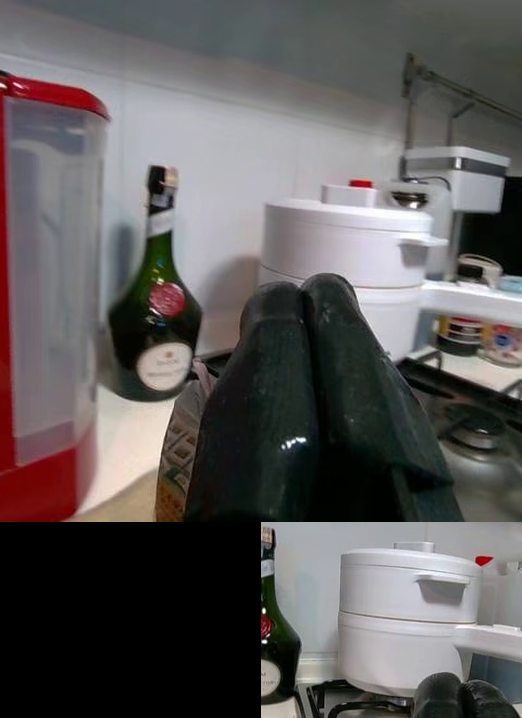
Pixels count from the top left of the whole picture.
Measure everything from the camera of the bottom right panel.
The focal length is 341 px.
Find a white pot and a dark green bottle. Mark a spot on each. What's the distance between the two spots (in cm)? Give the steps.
White pot: at (407, 623), depth ≈ 37.6 cm
Dark green bottle: at (263, 644), depth ≈ 43.9 cm
Offset in the image plane ≈ 19.2 cm
Depth offset = 43.9 − 37.6 = 6.3 cm
Total distance = √(offset in the image plane² + depth offset²) = √(19.2² + 6.3²) = 20.2 cm
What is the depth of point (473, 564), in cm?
40.4
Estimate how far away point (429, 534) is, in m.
0.63
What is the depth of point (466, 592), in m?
0.40
